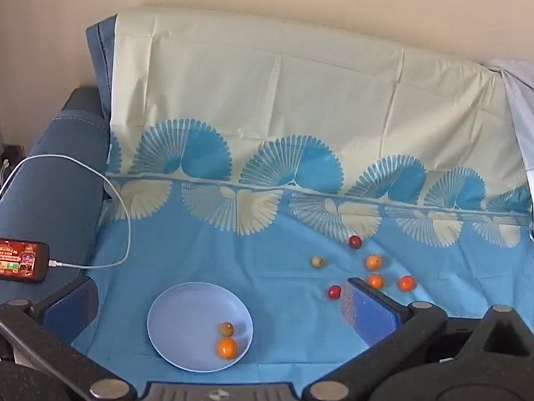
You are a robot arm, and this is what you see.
Prompt: Please work out how wide the pale blue plate at (182,307) is. In mm, please. Leave out the unit.
Response: 192

Prompt: Looking at this photo, what's the depth of the pale blue plate at (182,307)? In mm, please. Leave out the unit.
Response: 678

Prompt: Which object, the small green-brown fruit at (226,327) or the phone at (3,259), has more distance to the camera?
Response: small green-brown fruit

Prompt: What's the as-the-crow-flies distance from the phone at (3,259) to the small green-brown fruit at (226,327)? In mm, please. Leave out the unit.
Response: 403

